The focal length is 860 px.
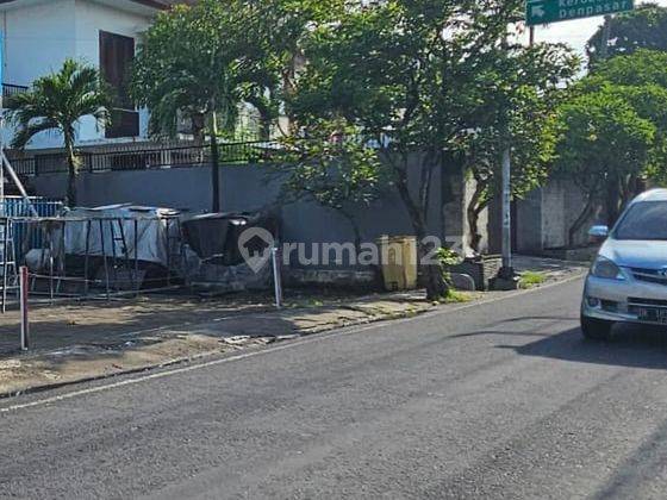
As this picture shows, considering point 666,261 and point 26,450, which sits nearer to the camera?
point 26,450

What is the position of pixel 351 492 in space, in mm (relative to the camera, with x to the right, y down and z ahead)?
(108, 1418, 5018)

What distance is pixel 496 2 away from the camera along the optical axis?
15.5m

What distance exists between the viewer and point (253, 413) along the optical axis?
691cm

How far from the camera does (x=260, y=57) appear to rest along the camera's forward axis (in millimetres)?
19179

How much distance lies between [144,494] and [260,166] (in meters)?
15.3

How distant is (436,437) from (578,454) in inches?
39.3

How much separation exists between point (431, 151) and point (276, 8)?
5.17 m

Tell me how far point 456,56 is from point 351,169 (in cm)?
289

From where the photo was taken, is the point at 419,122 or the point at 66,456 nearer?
the point at 66,456

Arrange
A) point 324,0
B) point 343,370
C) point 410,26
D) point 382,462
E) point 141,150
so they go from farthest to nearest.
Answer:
1. point 141,150
2. point 324,0
3. point 410,26
4. point 343,370
5. point 382,462

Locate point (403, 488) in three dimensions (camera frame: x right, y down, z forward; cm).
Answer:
(41, 141, 507)

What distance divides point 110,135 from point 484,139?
45.6 feet

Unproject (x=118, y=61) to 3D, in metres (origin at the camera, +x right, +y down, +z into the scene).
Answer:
(-6.75, -5.93, 27.10)

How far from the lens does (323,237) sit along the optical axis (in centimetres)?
1949

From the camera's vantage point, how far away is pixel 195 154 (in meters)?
22.7

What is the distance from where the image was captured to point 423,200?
1704 cm

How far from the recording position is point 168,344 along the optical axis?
10709 millimetres

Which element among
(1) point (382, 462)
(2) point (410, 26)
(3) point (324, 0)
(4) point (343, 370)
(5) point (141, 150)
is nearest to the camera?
(1) point (382, 462)

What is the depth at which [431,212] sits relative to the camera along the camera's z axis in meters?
18.9

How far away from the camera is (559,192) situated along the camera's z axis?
2917 centimetres

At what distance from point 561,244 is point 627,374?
71.7ft
